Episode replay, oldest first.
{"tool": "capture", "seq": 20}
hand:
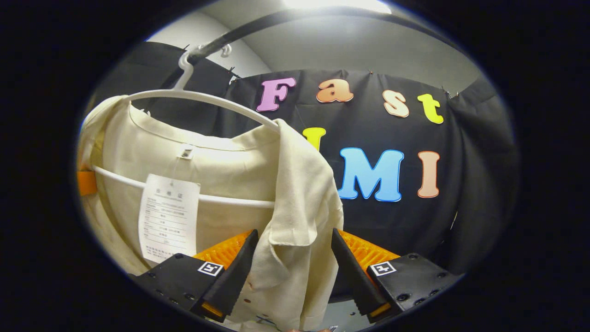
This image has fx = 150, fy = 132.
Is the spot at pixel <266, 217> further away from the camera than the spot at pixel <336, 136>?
No.
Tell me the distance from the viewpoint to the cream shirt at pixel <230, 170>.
13.4 cm.
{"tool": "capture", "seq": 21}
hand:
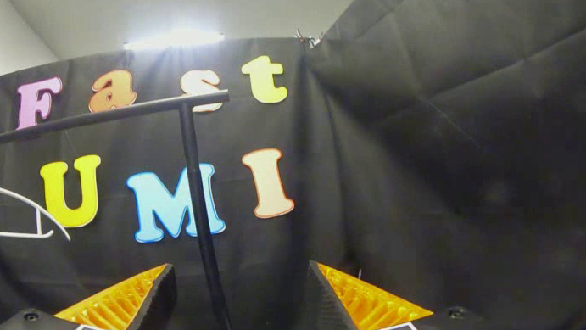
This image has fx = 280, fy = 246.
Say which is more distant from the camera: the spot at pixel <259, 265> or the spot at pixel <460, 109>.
The spot at pixel <259, 265>.
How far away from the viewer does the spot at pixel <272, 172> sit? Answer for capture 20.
14.2 cm.
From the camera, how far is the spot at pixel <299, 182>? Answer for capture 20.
12.2 cm.
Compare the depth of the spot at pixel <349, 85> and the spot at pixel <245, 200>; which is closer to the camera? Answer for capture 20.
The spot at pixel <245, 200>.
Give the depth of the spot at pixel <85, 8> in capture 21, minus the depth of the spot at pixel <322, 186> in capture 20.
136.2 cm.
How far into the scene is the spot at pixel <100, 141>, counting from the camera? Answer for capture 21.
88.8 cm.
